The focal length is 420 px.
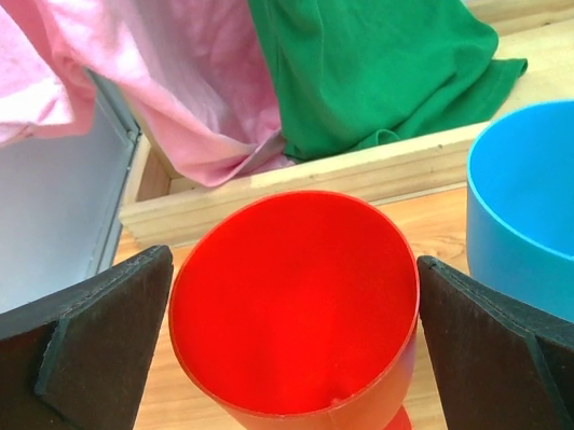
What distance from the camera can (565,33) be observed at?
1.514 ft

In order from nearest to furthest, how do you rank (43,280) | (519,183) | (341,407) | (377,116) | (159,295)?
(341,407)
(159,295)
(519,183)
(377,116)
(43,280)

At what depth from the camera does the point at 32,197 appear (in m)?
0.405

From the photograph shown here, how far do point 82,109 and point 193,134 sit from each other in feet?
0.260

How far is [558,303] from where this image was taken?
13.4 cm

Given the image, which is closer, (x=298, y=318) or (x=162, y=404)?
(x=298, y=318)

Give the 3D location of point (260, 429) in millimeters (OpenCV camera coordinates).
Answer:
(-8, 62, 122)

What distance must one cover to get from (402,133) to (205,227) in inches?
7.81

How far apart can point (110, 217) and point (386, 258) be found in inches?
16.58

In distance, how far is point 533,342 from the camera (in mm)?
77

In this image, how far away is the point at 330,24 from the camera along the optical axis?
0.298 m

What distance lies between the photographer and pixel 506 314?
9.2 centimetres

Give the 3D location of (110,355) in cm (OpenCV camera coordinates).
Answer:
(-4.3, 3.5, 10.4)

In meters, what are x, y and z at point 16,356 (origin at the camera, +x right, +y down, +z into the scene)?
(-0.044, 0.023, 0.069)

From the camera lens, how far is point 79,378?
0.090 meters

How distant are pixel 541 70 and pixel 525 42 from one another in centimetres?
6.2

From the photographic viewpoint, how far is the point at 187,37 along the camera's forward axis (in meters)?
0.344

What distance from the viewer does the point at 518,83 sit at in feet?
1.393

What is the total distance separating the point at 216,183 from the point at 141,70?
0.128 metres

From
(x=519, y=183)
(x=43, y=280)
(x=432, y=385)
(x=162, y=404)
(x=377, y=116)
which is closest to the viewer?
(x=519, y=183)

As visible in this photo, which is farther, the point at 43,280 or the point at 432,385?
the point at 43,280

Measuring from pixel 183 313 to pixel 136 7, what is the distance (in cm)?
21.6

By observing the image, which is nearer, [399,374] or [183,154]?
[399,374]
